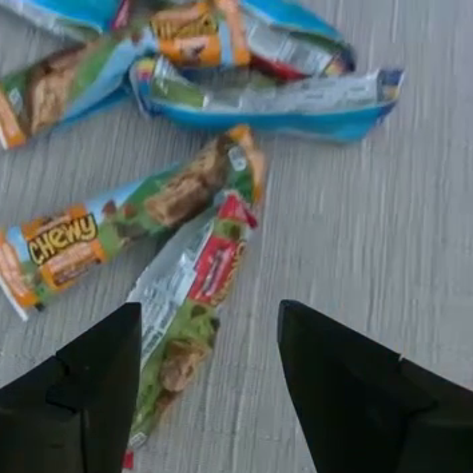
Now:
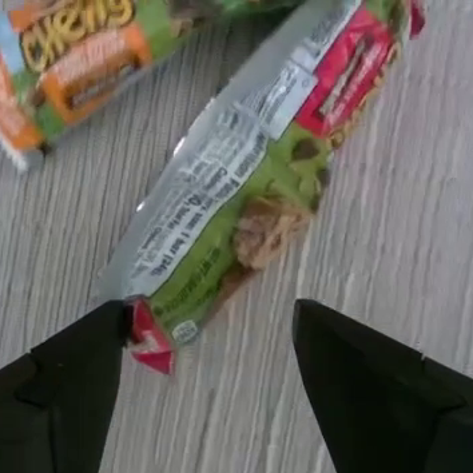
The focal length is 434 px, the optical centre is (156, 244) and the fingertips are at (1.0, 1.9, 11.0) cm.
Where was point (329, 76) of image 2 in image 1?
[203, 270]
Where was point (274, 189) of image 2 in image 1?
[184, 334]
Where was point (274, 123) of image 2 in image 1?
[177, 296]
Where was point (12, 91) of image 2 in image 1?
[21, 272]
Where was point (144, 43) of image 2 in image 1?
[102, 250]
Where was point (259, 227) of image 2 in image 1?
[177, 364]
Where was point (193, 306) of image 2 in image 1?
[141, 422]
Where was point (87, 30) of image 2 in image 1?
[69, 241]
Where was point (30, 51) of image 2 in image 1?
[34, 252]
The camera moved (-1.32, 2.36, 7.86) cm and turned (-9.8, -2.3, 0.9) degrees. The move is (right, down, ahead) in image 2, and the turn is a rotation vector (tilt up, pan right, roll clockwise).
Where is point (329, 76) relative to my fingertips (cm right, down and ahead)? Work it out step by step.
In image 1: (203, 270)
Lens distortion: small
Without the rotation = (203, 270) rotated by (9.8, 2.3, -0.9) degrees = (221, 195)
Disparity in y = 195 − 76 = 119 px
Pixels from centre = 195 − 244 = -49 px
Depth = (focal length × move down − pixels from centre × move ahead) / disparity = (434 × 2.36 − (-49) × 7.86) / 119 = (1024.24 − (-385.14)) / 119 = 1409.38 / 119 = 11.8 cm
Right of the camera = (x − centre x) × depth / focal length = (329 − 156) × 11.8 / 434 = 4.7 cm
Down from the camera = (y − centre y) × depth / focal length = (76 − 244) × 11.8 / 434 = -4.6 cm
From the fingertips = (right, down, depth) − fingertips = (4.7, -4.6, 11.8) − (1.0, 1.9, 11.0) = (3.7, -6.5, 0.8) cm
Would closing now pinch that exact spot? no
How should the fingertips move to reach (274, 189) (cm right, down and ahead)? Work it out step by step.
In image 1: (184, 334)
Lens distortion: small
Without the rotation = (184, 334) rotated by (9.8, 2.3, -0.9) degrees = (202, 258)
Disparity in x = 202 − 274 = -72 px
Pixels from centre = 202 − 156 = 46 px
Depth = (focal length × move right − pixels from centre × move ahead) / disparity = (434 × (-1.32) − 46 × 7.86) / (-72) = (-572.88 − 361.56) / (-72) = -934.44 / (-72) = 13.0 cm
Right of the camera = (x − centre x) × depth / focal length = (274 − 156) × 13.0 / 434 = 3.5 cm
Down from the camera = (y − centre y) × depth / focal length = (189 − 244) × 13.0 / 434 = -1.6 cm
From the fingertips = (right, down, depth) − fingertips = (3.5, -1.6, 13.0) − (1.0, 1.9, 11.0) = (2.5, -3.5, 2.0) cm
Would closing now pinch that exact spot? no
